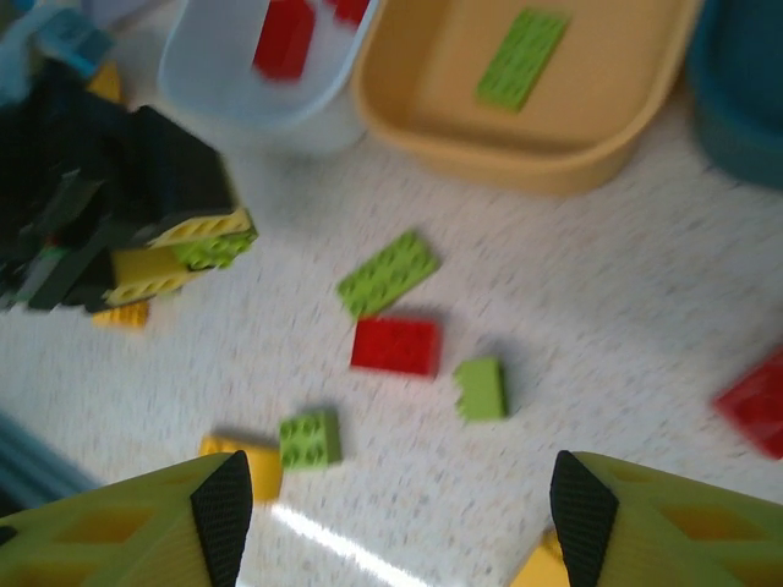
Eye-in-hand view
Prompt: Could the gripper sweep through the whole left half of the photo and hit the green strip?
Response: no

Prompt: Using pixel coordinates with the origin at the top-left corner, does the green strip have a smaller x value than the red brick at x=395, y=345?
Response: no

